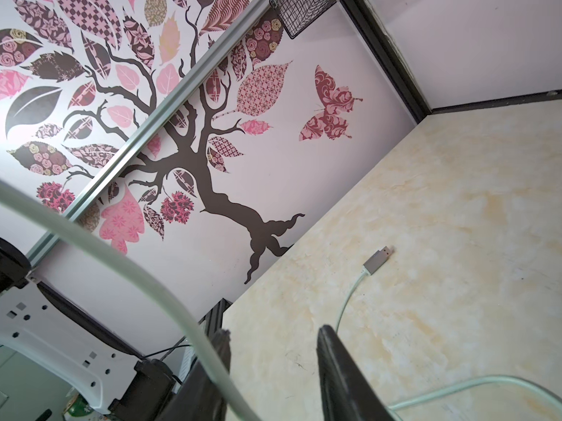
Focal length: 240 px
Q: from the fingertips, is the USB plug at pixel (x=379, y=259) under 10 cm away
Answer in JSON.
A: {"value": false}
